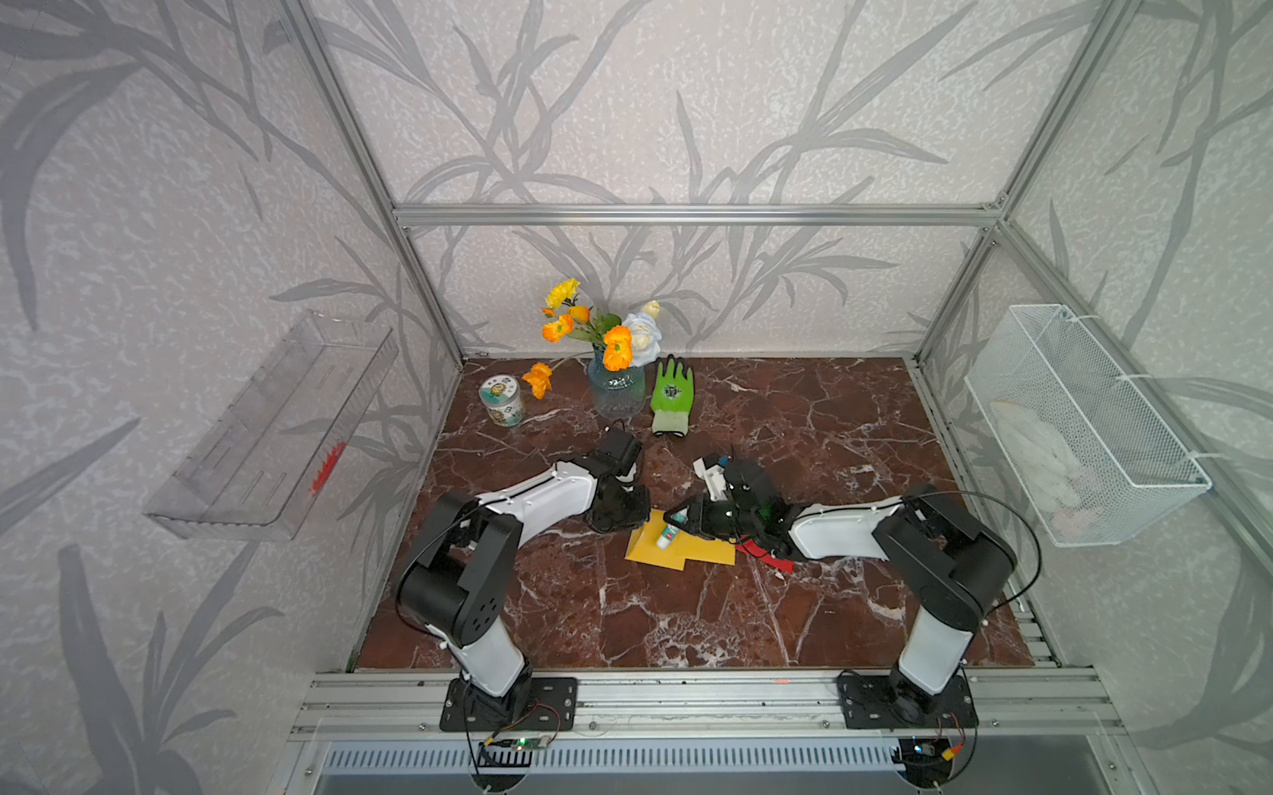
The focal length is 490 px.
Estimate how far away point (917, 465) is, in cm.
103.1
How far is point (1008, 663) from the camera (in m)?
0.795
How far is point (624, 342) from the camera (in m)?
0.741
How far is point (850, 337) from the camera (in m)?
1.239
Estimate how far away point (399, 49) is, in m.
0.765
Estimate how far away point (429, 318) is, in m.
1.133
